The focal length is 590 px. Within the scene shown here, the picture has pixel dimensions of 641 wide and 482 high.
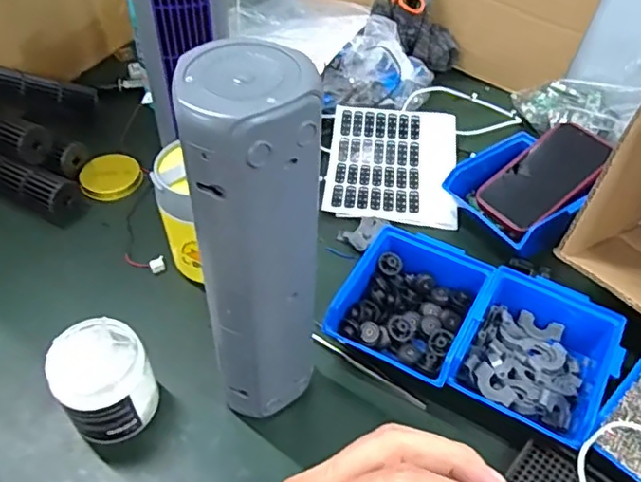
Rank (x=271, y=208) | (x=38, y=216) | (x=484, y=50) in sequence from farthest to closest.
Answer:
(x=484, y=50), (x=38, y=216), (x=271, y=208)

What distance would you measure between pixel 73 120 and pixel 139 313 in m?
0.328

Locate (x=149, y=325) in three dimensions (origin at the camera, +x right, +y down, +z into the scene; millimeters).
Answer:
(-174, 86, 596)

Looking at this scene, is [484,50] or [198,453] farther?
[484,50]

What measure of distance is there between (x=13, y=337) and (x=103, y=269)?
0.108 metres

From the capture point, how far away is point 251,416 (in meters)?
0.507

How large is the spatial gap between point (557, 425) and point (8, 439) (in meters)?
0.475

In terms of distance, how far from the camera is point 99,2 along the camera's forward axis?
845mm

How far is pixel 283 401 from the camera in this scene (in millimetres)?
504

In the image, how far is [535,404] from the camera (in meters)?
0.505

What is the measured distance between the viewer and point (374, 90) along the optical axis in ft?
2.700

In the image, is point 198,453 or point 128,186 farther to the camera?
point 128,186

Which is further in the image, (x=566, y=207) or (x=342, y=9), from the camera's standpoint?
(x=342, y=9)

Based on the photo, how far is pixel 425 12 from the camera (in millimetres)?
823

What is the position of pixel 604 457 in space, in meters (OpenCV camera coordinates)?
(0.222, 0.170, 0.460)

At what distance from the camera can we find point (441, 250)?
57.9 cm

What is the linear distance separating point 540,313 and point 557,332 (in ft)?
0.076

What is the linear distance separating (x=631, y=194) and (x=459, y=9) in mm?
436

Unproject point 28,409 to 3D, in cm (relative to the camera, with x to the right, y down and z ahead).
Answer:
(-26.2, 15.1, 52.8)

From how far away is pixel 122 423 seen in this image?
1.576 feet

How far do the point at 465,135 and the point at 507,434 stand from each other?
414 millimetres

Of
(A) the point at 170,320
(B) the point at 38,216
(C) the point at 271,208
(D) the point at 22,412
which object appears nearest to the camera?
(C) the point at 271,208

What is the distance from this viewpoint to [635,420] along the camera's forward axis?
49.8 cm
